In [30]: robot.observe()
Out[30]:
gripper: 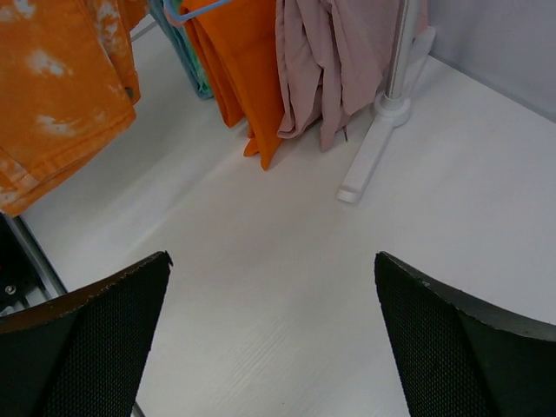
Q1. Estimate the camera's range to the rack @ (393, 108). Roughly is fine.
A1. 53 centimeters.

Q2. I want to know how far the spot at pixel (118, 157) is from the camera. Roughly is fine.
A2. 59 centimeters.

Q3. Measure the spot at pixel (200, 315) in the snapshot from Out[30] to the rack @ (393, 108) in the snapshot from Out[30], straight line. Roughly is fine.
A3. 42 centimeters.

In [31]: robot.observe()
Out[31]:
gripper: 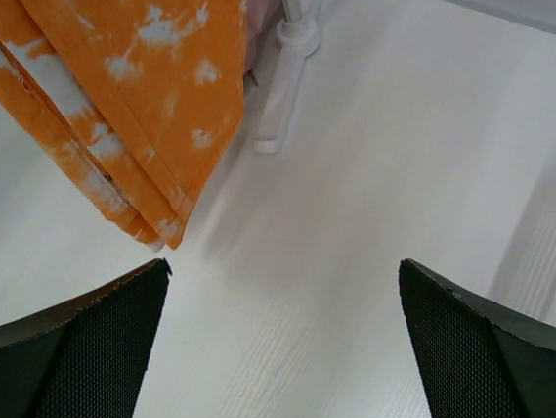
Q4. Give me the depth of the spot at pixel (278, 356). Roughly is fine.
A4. 40 centimeters.

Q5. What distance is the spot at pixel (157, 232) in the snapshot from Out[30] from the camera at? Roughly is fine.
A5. 52 centimeters.

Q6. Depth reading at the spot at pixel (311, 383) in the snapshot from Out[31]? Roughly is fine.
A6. 38 centimeters.

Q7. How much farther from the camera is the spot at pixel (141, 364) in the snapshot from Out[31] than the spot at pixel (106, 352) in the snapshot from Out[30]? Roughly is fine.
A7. 3 centimeters.

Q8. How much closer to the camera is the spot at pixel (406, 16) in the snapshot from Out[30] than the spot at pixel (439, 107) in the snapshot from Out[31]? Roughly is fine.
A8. 7 centimeters.

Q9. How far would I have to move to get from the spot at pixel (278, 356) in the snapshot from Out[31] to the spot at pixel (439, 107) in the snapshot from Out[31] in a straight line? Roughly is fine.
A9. 35 centimeters.

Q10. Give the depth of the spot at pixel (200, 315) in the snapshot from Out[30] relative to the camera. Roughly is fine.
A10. 46 centimeters.

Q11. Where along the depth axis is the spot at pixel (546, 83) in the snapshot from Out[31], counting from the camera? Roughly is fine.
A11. 46 centimeters.

